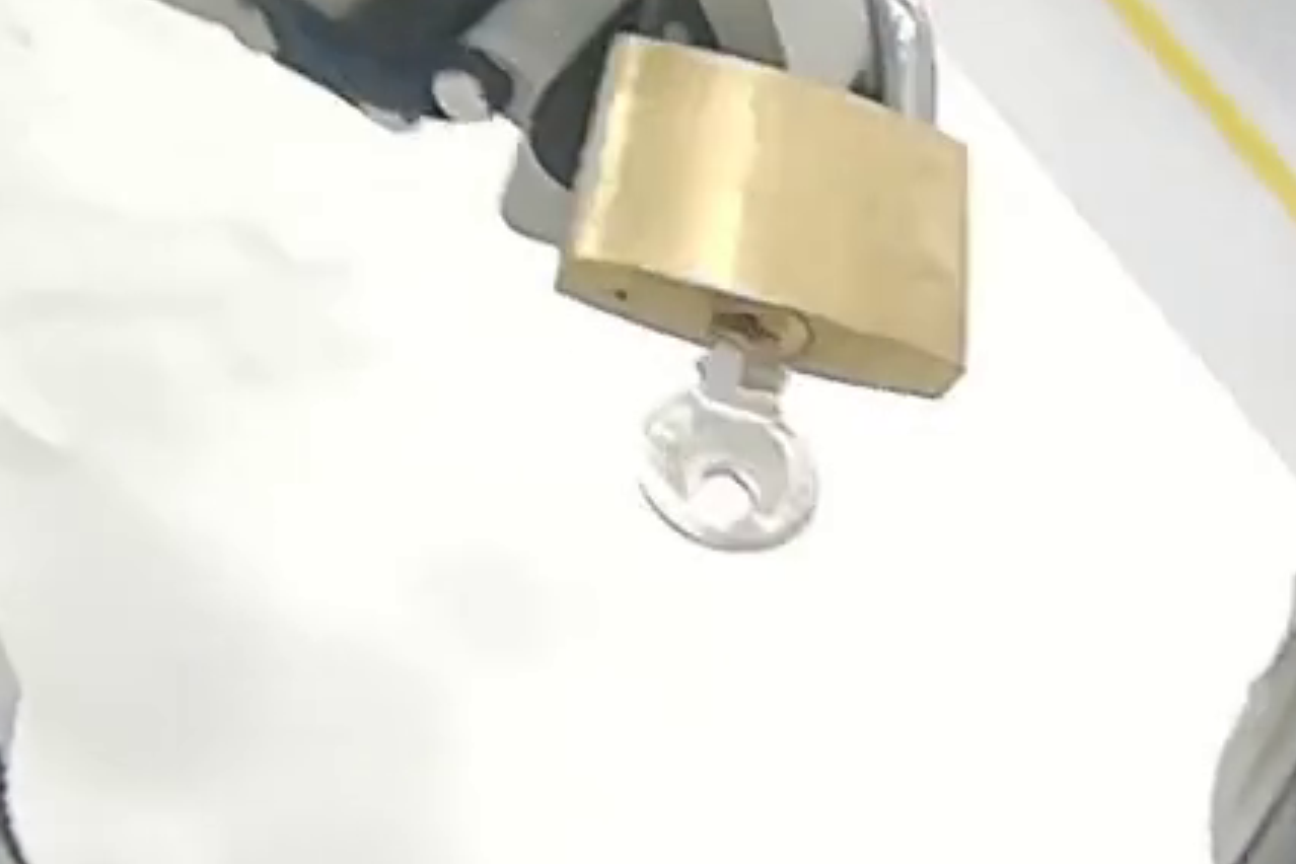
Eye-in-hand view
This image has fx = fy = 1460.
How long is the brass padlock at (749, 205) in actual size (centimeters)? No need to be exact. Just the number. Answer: 4
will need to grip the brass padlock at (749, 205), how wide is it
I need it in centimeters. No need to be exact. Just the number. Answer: 3
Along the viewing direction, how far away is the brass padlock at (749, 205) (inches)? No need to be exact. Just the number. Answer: 6
